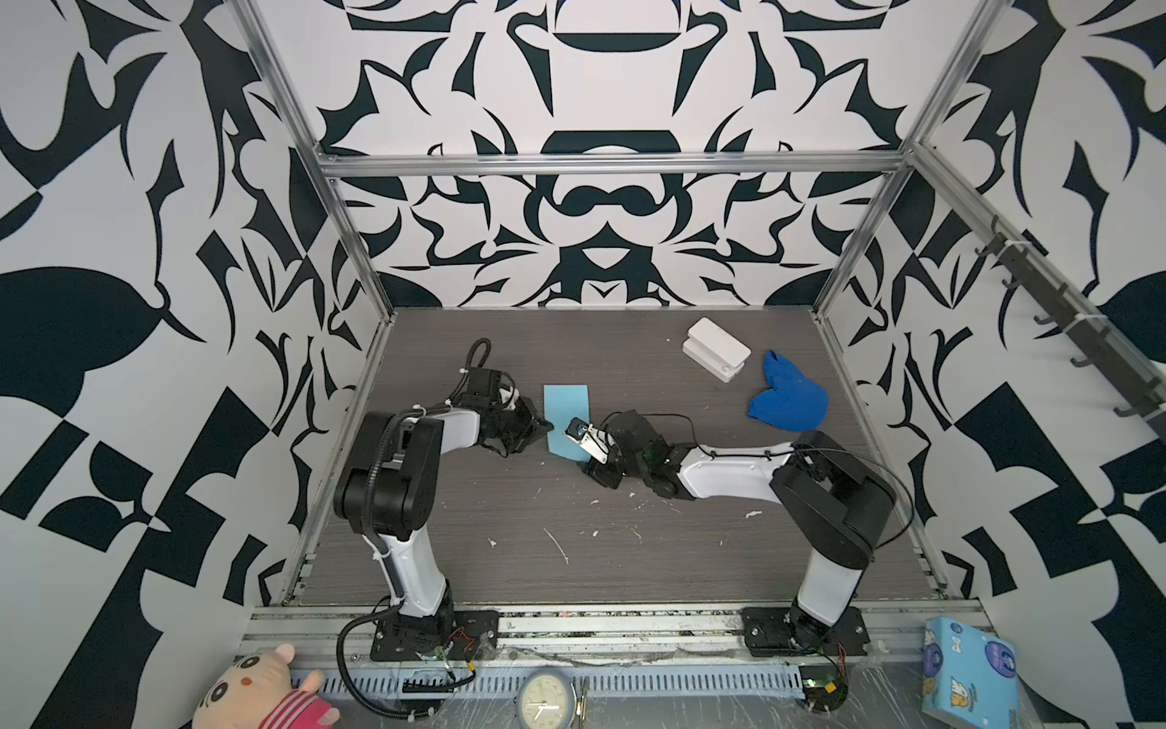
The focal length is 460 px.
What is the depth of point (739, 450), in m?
0.609
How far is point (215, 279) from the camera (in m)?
0.703
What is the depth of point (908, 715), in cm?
68.9
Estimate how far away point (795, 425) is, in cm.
101.5
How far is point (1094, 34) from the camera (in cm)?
61.6
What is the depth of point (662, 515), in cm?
88.6
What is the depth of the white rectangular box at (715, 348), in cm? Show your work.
Real span ≈ 11.2 cm
Opposite edges: (702, 368), (728, 329)
Apparent span = √((728 − 702)² + (368 − 329)²) = 47 px
Depth = focal length × real span / apparent span = 460 × 11.2 / 47 = 109.6 cm
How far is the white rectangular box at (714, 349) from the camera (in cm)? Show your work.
Real span ≈ 15.7 cm
Opposite edges: (686, 330), (743, 368)
Apparent span = √((743 − 686)² + (368 − 330)²) = 69 px
Depth = focal length × real span / apparent span = 460 × 15.7 / 69 = 104.7 cm
